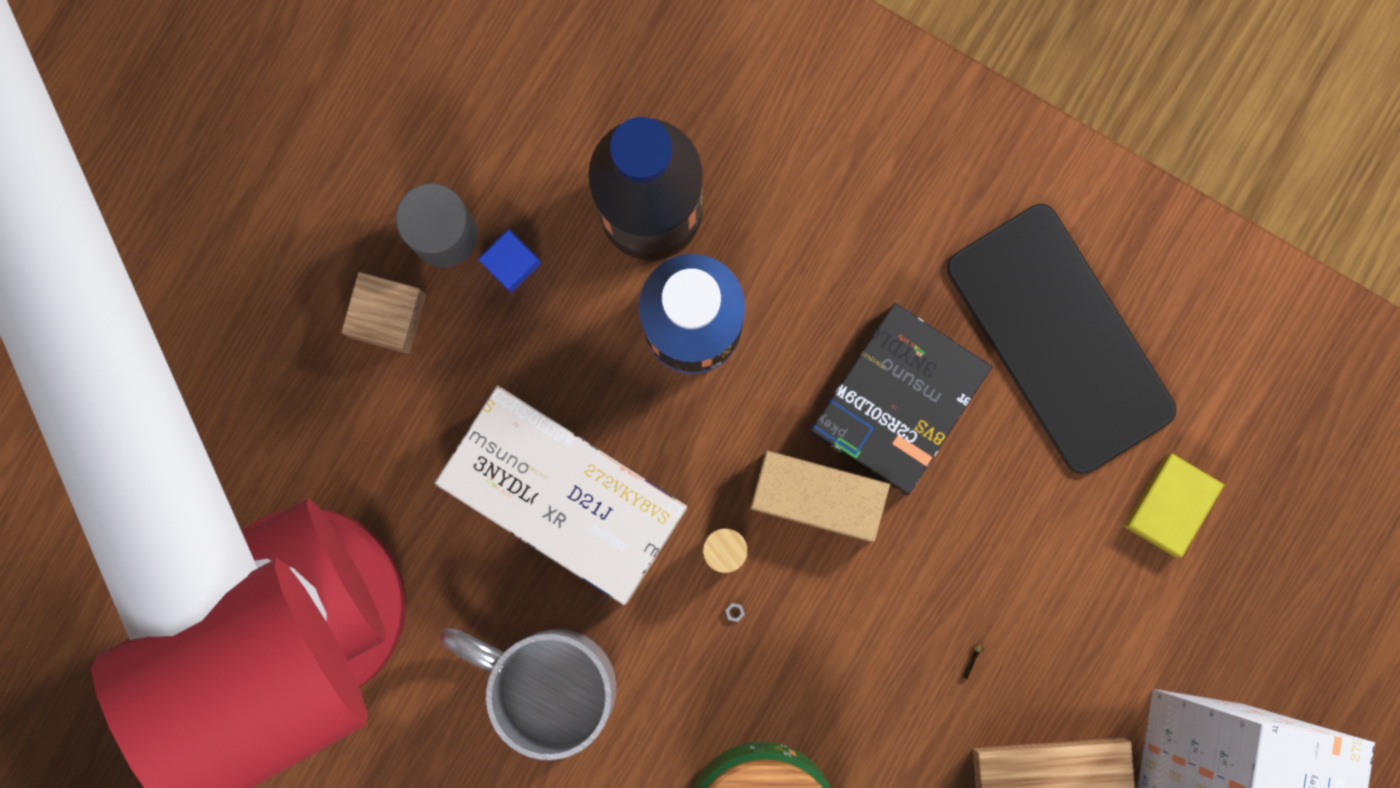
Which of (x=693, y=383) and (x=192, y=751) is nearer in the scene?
(x=192, y=751)

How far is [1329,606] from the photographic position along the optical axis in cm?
147.1

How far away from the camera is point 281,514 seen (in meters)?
1.328

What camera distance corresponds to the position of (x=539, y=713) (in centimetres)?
146.4

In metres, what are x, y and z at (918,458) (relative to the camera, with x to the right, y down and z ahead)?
(0.123, 0.036, 1.449)

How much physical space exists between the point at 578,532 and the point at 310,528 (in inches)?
6.45

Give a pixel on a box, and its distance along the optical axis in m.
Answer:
[561,495], 1.399 m

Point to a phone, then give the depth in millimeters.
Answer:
[1061, 339], 1472 millimeters

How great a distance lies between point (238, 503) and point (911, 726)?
0.407 m

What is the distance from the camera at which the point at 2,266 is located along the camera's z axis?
1.160m

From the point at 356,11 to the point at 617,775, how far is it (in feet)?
1.533

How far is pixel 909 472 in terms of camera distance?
1449mm

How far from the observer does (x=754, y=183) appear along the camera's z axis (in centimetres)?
148.6

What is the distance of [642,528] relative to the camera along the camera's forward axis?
4.586ft

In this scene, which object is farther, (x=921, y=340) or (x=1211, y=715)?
(x=921, y=340)

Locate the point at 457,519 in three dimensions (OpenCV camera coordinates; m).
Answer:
(-0.140, 0.072, 1.475)

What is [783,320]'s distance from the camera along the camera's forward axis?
1481 millimetres

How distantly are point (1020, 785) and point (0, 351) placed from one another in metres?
0.634

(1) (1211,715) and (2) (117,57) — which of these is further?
(2) (117,57)
